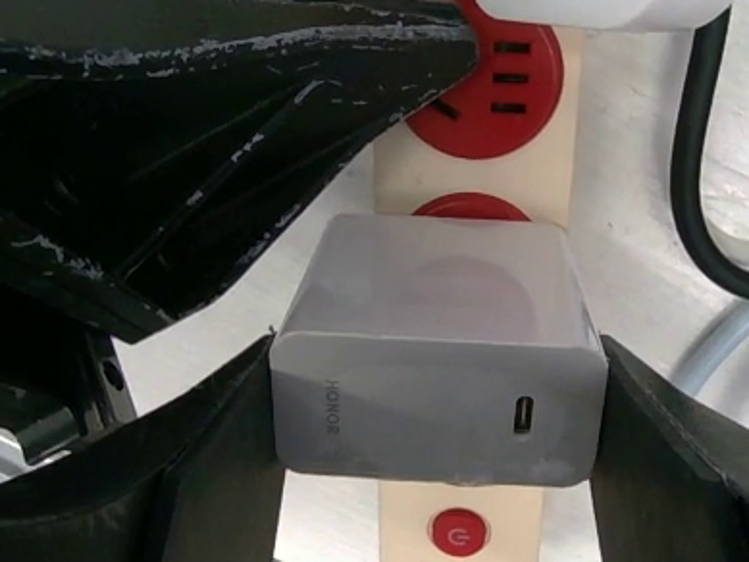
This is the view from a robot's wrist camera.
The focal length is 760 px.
If the grey USB charger block seen at (436, 351) and the red power button seen at (461, 534) were moved into a crowded drawer, which would need the smaller clear patch, the grey USB charger block seen at (436, 351) or the red power button seen at (461, 534)? the red power button
Would the grey USB charger block seen at (436, 351) have a smaller row number than the power strip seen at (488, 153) in an image array where row 0 is the top? no
Of the left or right border of the picture, which does the power strip sit nearer to? right
Scanned at equal distance, which of the grey USB charger block seen at (436, 351) or the red power button seen at (461, 534) would fill fewer pixels of a time-of-flight sensor's image? the red power button
